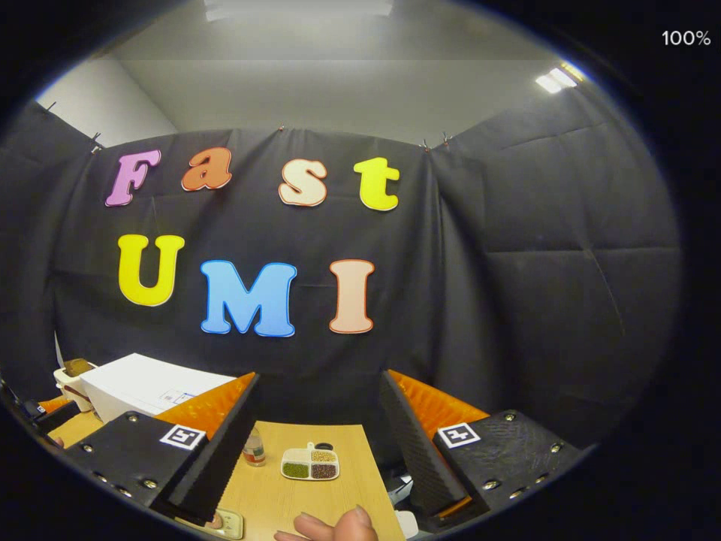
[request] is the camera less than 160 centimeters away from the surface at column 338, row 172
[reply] yes
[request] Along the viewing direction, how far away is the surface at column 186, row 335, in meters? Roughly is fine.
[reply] I'd say 0.64 meters.
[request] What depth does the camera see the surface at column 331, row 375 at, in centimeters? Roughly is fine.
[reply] Looks like 75 centimeters.
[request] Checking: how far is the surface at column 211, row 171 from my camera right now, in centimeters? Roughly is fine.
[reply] The depth is 74 centimeters.
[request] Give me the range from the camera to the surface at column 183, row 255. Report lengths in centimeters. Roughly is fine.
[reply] Approximately 67 centimeters.
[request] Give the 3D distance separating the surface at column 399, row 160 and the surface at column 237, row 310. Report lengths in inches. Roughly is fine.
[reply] Best guess: 39 inches.
